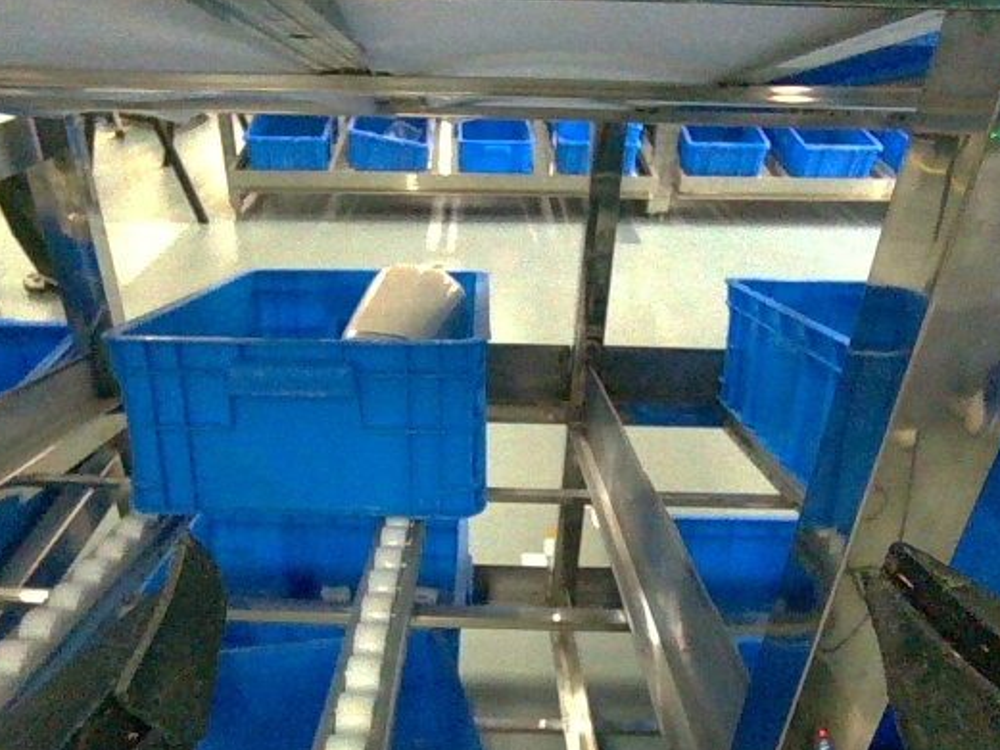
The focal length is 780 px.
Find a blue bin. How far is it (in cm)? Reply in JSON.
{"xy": [260, 411], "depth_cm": 64.9}
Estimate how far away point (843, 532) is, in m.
0.26
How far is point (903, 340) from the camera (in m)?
0.23
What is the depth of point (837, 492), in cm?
26.0
